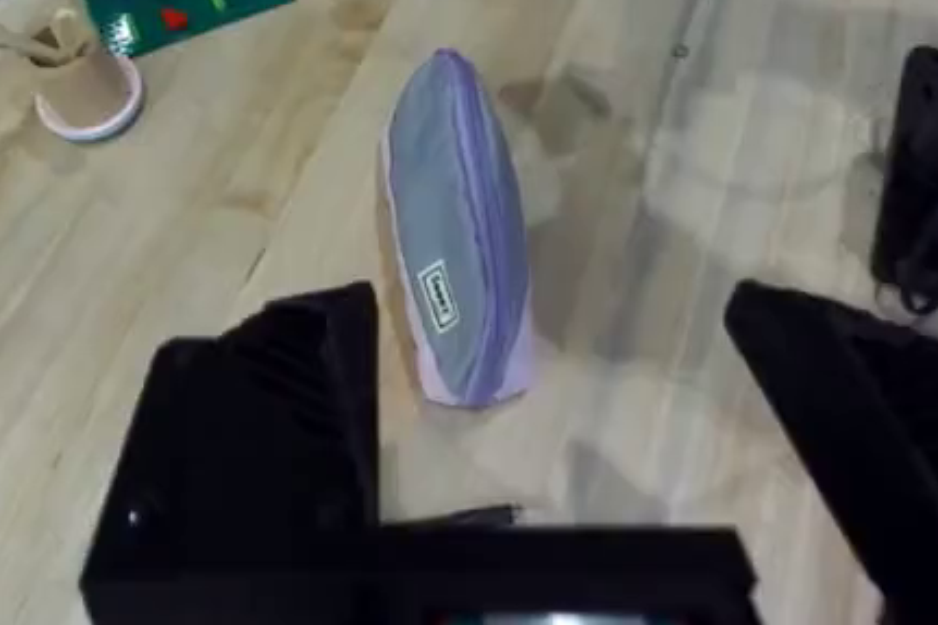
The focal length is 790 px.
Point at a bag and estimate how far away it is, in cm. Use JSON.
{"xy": [449, 166], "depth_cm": 46.7}
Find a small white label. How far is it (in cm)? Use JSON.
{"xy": [445, 312], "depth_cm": 46.4}
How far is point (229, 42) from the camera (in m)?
0.63
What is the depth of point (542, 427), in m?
0.49
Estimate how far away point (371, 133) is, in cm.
58.8
